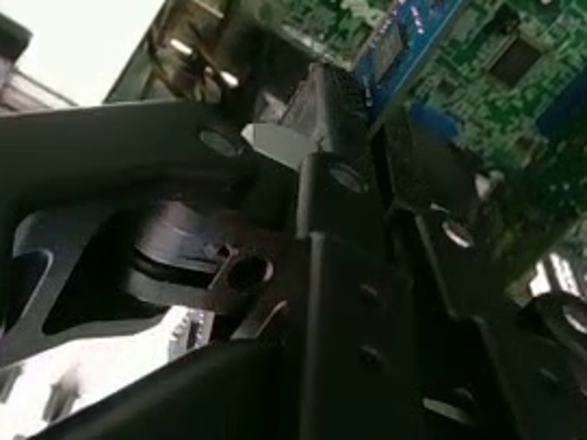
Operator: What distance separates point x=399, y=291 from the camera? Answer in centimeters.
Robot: 10.1 cm
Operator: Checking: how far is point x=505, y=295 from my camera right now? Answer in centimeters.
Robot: 12.0 cm
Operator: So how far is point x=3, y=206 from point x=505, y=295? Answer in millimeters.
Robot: 68 mm
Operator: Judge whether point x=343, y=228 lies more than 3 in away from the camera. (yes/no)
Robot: yes
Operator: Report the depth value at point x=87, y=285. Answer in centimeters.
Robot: 11.1 cm
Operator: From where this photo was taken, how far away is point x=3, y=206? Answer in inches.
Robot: 3.5 in
